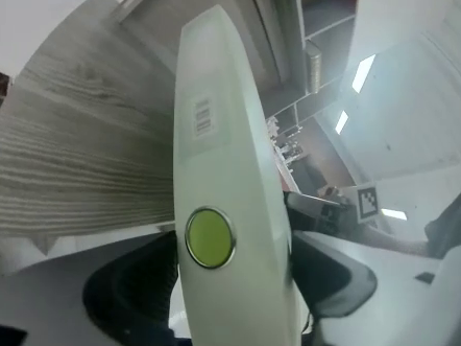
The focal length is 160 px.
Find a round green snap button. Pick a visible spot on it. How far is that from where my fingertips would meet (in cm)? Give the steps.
Where the fingertips would meet: pixel (244, 230), depth ≈ 11.0 cm
Round green snap button: pixel (208, 237), depth ≈ 7.7 cm
Ahead = object depth − fingertip depth = 7.7 − 11.0 = -3.3 cm
Right of the fingertips ≈ -2.2 cm
Down from the fingertips ≈ -1.2 cm
Distance = √(ahead² + right² + down²) = √((-3.3)² + (-2.2)² + (-1.2)²) = 4.1 cm
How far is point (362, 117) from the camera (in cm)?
287.9
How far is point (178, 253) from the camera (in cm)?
8.2
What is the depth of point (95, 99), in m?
0.11
